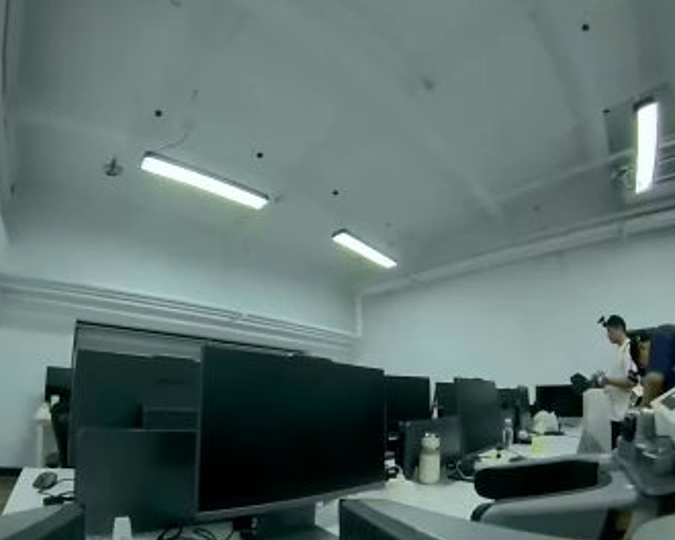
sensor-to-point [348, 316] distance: 18 ft
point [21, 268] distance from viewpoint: 7 ft
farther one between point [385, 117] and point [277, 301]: point [277, 301]
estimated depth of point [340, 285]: 18 ft
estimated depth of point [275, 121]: 9 ft
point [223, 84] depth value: 8 ft
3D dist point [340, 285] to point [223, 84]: 12 ft
